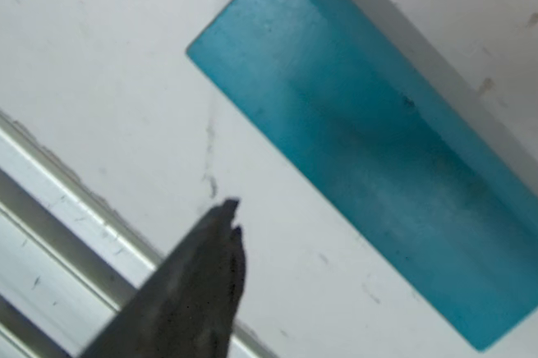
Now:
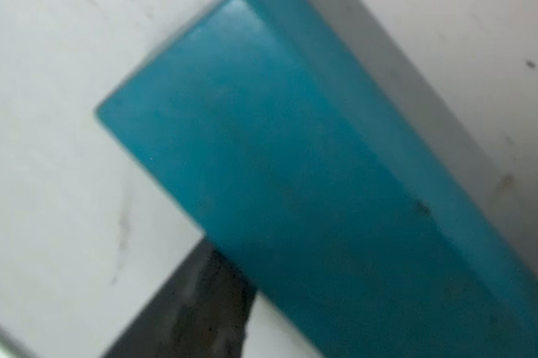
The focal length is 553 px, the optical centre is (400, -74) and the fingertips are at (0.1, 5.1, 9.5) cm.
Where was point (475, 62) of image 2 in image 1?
out of view
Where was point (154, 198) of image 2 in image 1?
[229, 111]
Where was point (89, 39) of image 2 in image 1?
out of view
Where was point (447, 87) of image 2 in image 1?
[431, 17]
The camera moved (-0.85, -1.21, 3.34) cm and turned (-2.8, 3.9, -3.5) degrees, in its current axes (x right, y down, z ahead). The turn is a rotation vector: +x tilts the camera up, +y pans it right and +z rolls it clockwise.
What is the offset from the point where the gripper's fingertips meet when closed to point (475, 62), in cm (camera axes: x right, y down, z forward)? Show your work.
In image 1: out of view, so can't triangulate
Depth ≈ 8.6 cm
Right of the camera = (x − centre x) × depth / focal length = (475 − 400) × 8.6 / 553 = 1.2 cm
Down from the camera = (y − centre y) × depth / focal length = (62 − (-74)) × 8.6 / 553 = 2.1 cm
Offset = (right, down, depth) − fingertips = (1.2, 2.1, 8.6) − (0.1, 5.1, 9.5) = (1.1, -3.0, -0.9) cm
Between the fingers? no
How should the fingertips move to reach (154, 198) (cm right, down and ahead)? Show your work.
In image 1: (229, 111)
Lens distortion: small
Without the rotation = (229, 111) rotated by (2.8, -3.9, 3.5) degrees = (179, 74)
Disparity in y = 74 − 198 = -124 px
Pixels from centre = 74 − (-74) = 148 px
Depth = (focal length × move down − pixels from centre × move ahead) / disparity = (553 × (-1.21) − 148 × 3.34) / (-124) = (-669.13 − 494.32) / (-124) = -1163.45 / (-124) = 9.4 cm
Right of the camera ≈ -4.2 cm
Down from the camera ≈ 4.3 cm
Offset = (right, down, depth) − fingertips = (-4.2, 4.3, 9.4) − (0.1, 5.1, 9.5) = (-4.3, -0.8, -0.1) cm
Between the fingers? maybe
